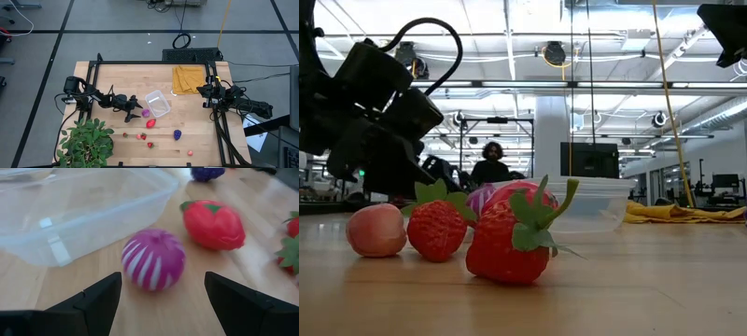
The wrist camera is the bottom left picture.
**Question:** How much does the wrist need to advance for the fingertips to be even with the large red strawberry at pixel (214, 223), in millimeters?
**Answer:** 48 mm more.

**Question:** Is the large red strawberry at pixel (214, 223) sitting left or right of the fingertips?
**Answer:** Right.

